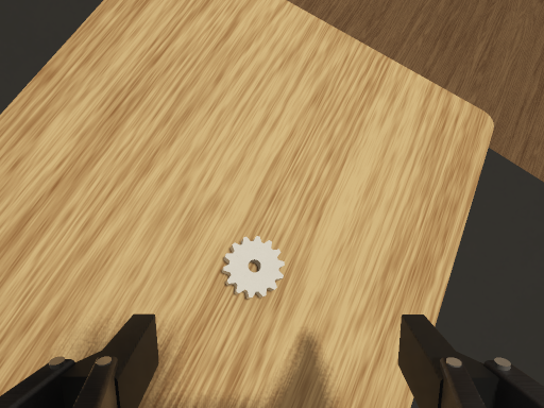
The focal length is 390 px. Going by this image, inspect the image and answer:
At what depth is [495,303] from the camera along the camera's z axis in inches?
11.70

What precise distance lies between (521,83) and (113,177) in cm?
138.4

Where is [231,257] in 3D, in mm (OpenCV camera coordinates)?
(-27, 35, 255)

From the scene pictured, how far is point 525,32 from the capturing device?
4.347 feet

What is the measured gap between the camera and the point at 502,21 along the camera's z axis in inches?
51.86

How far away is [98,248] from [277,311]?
0.124 m

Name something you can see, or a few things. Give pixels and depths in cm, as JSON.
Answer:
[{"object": "gear", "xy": [260, 259], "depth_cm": 25.9}]

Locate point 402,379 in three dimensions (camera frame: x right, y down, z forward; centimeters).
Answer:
(8.8, 11.9, 26.6)

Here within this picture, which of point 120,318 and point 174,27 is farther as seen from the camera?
point 174,27

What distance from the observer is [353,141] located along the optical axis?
1.031 ft

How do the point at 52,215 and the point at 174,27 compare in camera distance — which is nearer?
the point at 52,215

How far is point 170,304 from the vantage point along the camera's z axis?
0.820ft

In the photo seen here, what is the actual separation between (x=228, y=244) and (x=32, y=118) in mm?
160

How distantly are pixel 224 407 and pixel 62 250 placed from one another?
140mm

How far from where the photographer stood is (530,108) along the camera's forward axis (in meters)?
1.225

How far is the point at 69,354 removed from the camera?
231mm

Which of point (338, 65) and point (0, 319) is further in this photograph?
point (338, 65)

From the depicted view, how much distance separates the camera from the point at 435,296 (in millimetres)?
288
